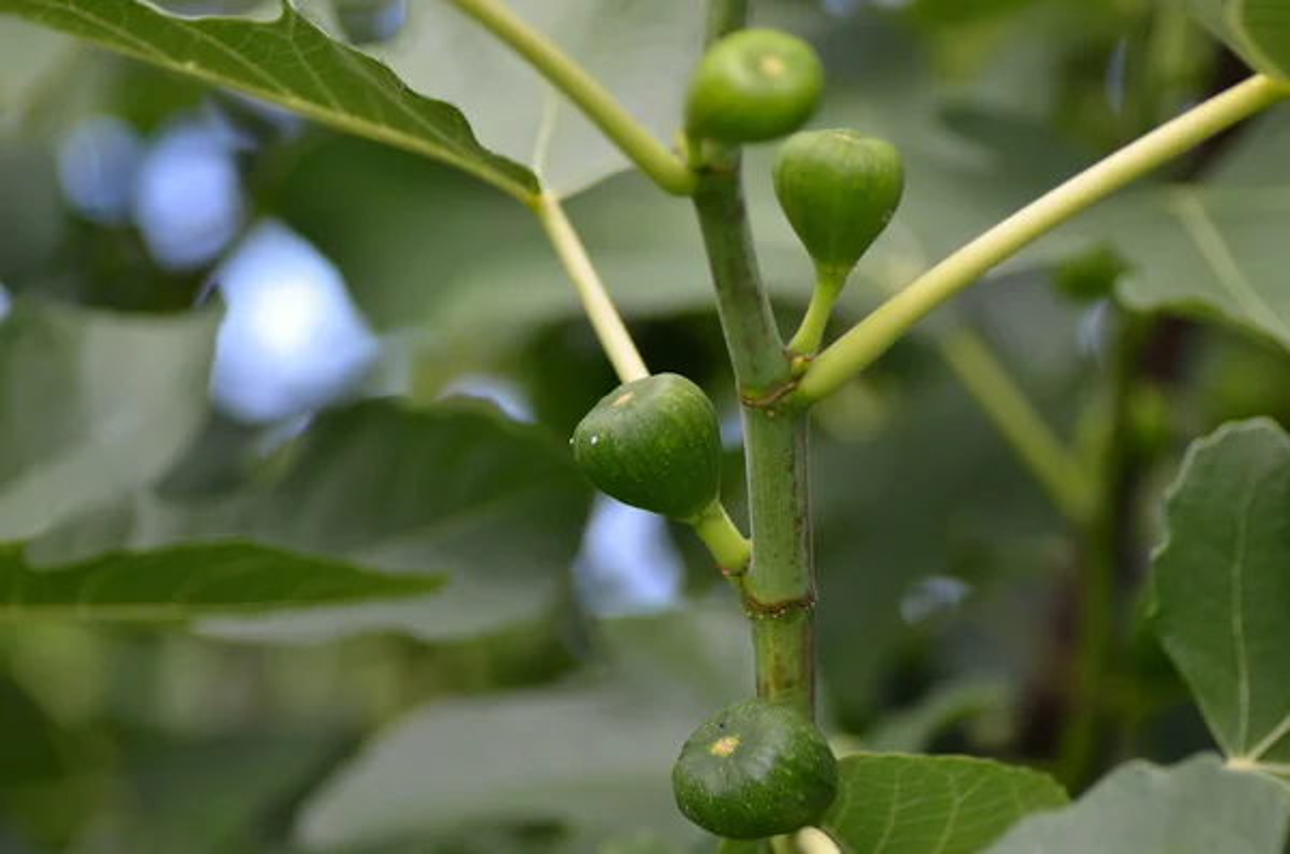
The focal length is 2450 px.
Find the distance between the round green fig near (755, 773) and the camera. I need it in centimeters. It's about 41.3 centimeters away.
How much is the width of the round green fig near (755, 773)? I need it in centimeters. Roughly 2.8 centimeters.
